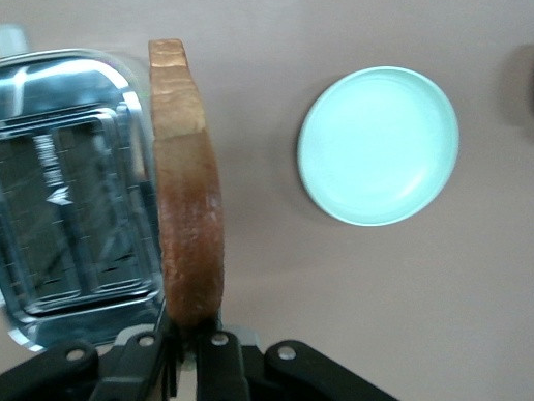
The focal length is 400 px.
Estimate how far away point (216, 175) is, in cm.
12.0
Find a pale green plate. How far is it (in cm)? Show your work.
Position in the image: (378, 144)
Opposite edges: (297, 146), (457, 146)
Span in the image = 457 - 297 = 160 px
Actual span: about 20.6 cm
Distance = focal length * actual span / span in the image = 400 * 20.6 / 160 = 51.5 cm
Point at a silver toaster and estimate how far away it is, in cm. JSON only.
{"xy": [49, 204], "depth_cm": 31.6}
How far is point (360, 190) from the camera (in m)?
0.517
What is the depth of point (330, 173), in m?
0.508
